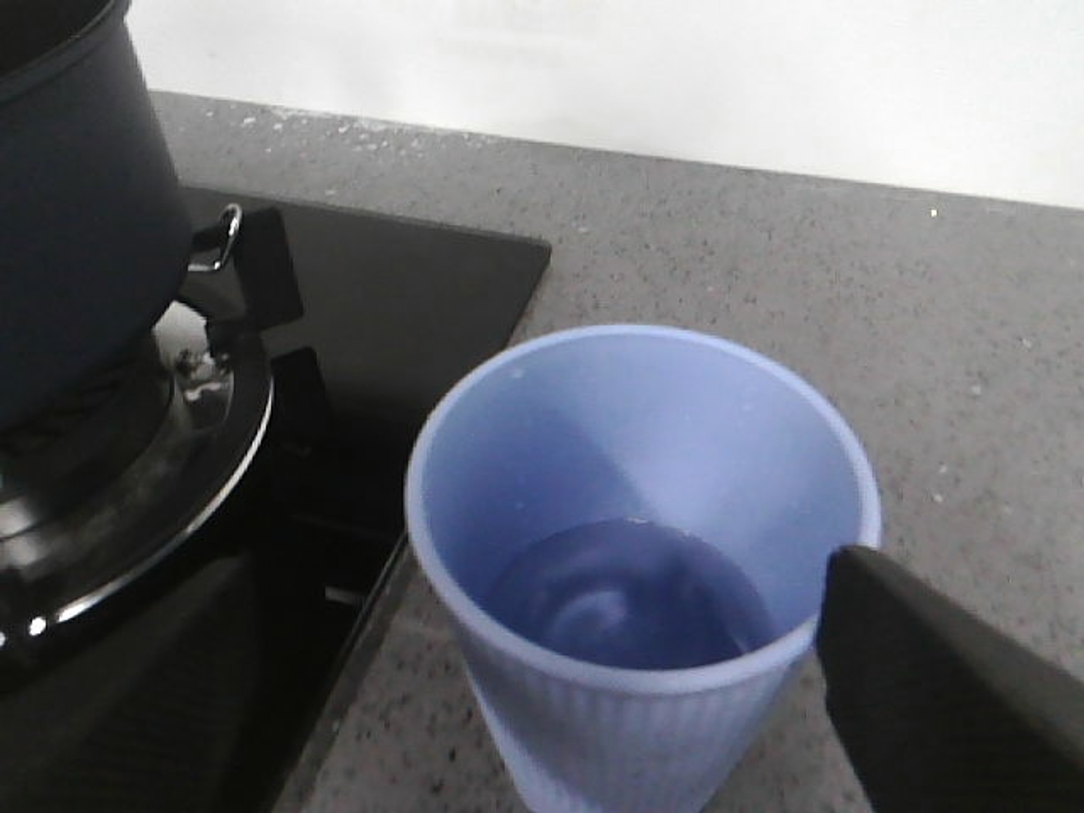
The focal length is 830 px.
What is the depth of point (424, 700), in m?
0.228
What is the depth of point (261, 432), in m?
0.286
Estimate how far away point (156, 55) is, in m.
0.486
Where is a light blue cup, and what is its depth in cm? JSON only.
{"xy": [671, 427], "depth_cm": 18.4}
